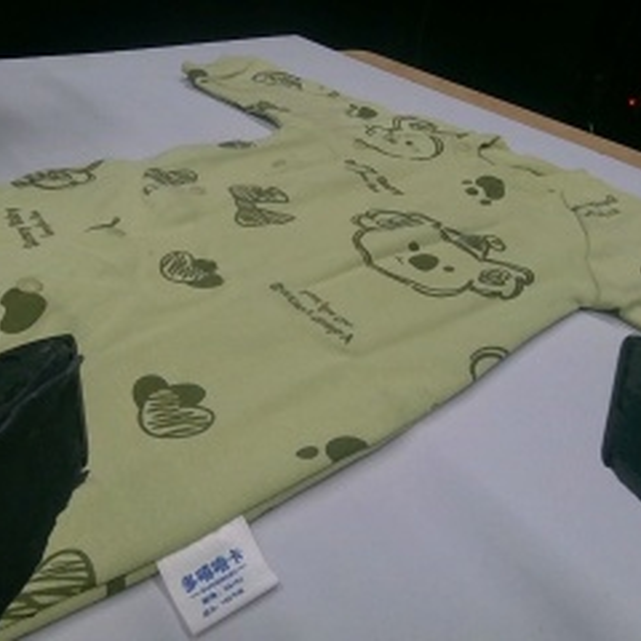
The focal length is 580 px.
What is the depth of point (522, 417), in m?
0.203
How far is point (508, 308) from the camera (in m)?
0.253
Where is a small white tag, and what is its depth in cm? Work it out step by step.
Position in the image: (217, 572)
Edges: (172, 601), (260, 550)
Span in pixels = √((260 − 172)² + (601 − 550)²) = 102 px
Physical span ≈ 2.5 cm
Distance from the camera = focal length × physical span / span in pixels = 580 × 2.5 / 102 = 14.2 cm
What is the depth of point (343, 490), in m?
0.173
